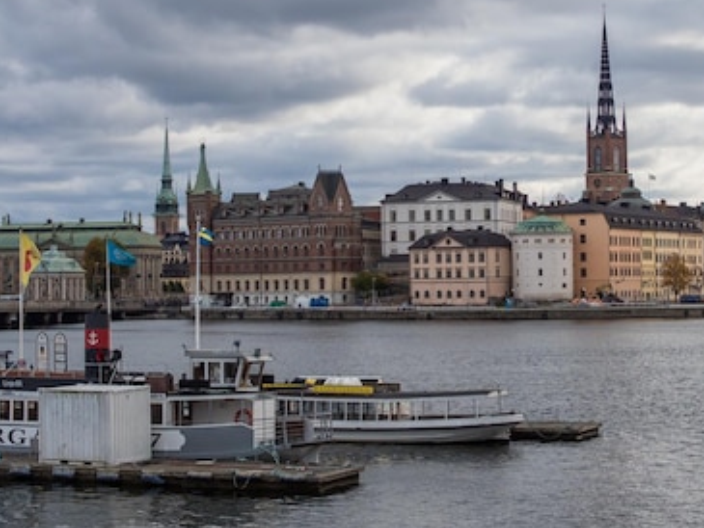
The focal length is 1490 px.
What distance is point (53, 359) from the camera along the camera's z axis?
2137 inches

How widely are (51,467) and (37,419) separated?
386 cm

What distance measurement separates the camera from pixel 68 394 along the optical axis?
1742 inches

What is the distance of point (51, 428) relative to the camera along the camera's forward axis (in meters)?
45.0

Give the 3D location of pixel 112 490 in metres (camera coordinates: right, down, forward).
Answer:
(-6.74, 6.39, 42.77)

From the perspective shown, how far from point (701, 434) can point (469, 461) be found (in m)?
11.2

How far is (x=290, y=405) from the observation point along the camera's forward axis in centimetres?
5402

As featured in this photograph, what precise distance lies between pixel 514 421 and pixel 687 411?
14.0m

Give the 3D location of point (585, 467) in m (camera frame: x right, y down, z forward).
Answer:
(7.40, 6.46, 47.06)

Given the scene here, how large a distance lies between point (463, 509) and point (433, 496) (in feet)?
7.69

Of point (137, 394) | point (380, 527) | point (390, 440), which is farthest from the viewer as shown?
point (390, 440)

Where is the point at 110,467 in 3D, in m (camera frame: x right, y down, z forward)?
(-6.91, 5.84, 43.49)

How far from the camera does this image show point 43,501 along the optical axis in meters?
41.9

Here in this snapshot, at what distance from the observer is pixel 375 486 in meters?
43.8

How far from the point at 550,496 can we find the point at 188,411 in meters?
11.7

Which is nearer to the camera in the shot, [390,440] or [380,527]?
[380,527]

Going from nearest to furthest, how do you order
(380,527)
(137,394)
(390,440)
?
(380,527), (137,394), (390,440)

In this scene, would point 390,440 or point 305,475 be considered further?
point 390,440

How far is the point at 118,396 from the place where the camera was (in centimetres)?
4420

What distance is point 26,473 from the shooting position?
4450cm

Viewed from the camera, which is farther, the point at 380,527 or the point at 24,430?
the point at 24,430

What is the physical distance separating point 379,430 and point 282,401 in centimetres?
367

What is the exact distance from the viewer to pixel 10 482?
44.8 m
